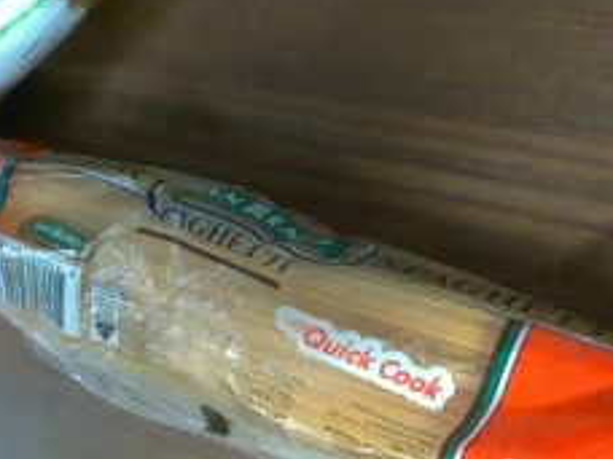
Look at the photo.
From the camera's viewpoint, the closer of the surface at (130, 178) and the surface at (482, 318) is the surface at (482, 318).
The camera is separated from the surface at (493, 173) by 28.6 cm.
When the surface at (154, 436) and the surface at (280, 430) are compared by camera distance, the farther is the surface at (154, 436).
The surface at (560, 41) lies at roughly 28.7 cm from the camera.
The estimated depth of the surface at (20, 208) from the camera is 28.7 cm.
The surface at (493, 173) and the surface at (280, 430) sit about 10.9 cm from each other.
